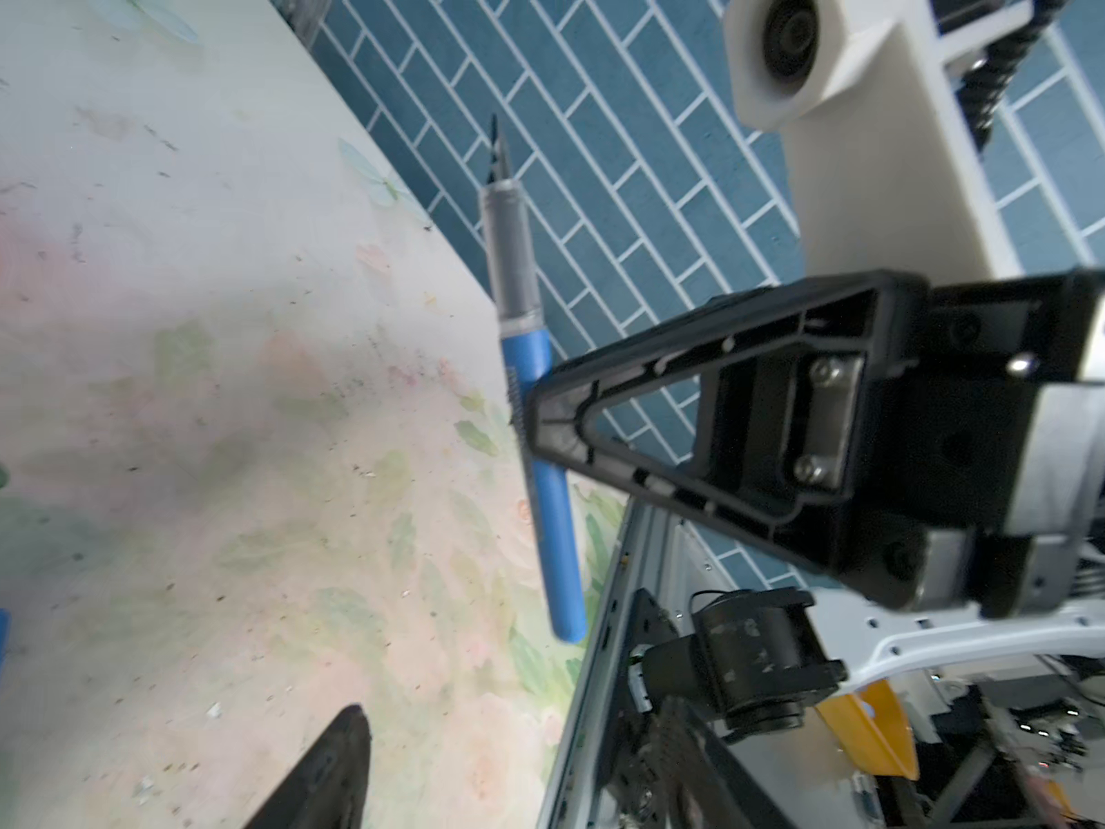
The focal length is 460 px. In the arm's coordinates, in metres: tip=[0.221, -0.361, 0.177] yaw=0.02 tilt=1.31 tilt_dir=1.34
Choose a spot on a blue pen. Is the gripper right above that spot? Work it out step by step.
Blue pen: at (527, 349)
Where the gripper would land: (214, 821)
Gap right in the picture ≈ -0.024 m, ignoring height (the point only appears right of the landing spot because of the viewpoint)
Gap up in the picture ≈ 0.062 m
Picture right, in the arm's axes = (cos(yaw), sin(yaw)) = (cos(0.02), sin(0.02)) = (1.000, 0.020)
Picture up, in the arm's axes = (-sin(yaw), cos(yaw)) = (-0.020, 1.000)
Move = gap right * picture right + gap up * picture up = -0.024 * (1.000, 0.020) + 0.062 * (-0.020, 1.000) = (-0.025, 0.062) m
Goal = tip + move = (0.221, -0.361) + (-0.025, 0.062) = (0.196, -0.299) m
Length of the move = sqrt((-0.025)^2 + 0.062^2) = 0.067 m
Lined up (within 0.02 m)? 0.067 >= 0.02, so no
